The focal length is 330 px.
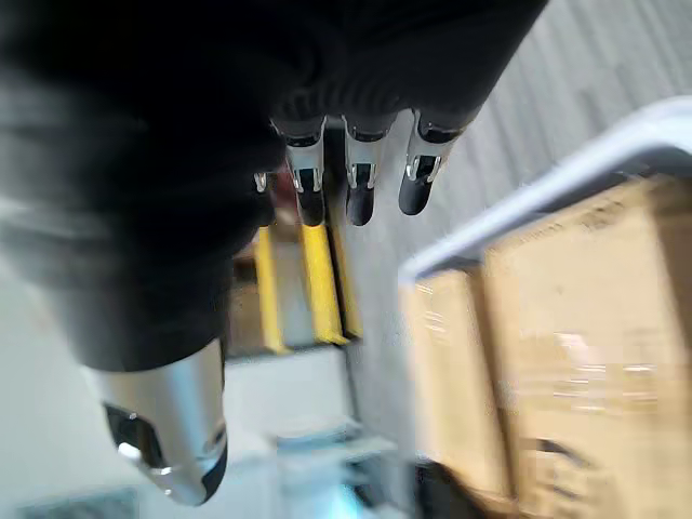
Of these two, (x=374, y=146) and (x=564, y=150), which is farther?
(x=564, y=150)

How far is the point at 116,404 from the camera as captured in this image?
8.8 cm

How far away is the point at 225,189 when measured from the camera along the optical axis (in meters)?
0.063

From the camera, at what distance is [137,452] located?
0.107m

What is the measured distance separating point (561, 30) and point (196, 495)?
943 mm

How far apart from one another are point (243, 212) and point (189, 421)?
74 mm

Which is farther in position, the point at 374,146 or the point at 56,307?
the point at 374,146

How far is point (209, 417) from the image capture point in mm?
107

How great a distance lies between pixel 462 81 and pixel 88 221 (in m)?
0.078

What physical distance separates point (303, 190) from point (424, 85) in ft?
0.270

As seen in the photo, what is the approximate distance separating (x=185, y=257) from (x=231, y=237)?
1.1 cm

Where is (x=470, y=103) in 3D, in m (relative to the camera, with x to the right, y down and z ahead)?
(0.033, -0.040, 0.079)

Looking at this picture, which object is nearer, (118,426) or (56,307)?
(56,307)

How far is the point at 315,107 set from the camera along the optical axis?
0.068 meters

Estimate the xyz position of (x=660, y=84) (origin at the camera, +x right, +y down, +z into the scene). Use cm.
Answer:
(52.1, -29.6, 50.4)

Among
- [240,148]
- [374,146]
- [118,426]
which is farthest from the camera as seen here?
[374,146]

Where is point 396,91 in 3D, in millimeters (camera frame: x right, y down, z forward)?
(13, -39, 70)

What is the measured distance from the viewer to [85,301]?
2.57 inches

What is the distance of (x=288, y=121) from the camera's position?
8.4 cm

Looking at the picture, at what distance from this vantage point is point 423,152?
122 mm

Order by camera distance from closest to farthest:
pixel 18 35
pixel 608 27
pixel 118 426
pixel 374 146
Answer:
pixel 18 35
pixel 118 426
pixel 374 146
pixel 608 27

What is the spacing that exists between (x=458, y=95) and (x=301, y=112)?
0.120 ft

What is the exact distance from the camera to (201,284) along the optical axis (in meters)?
0.076
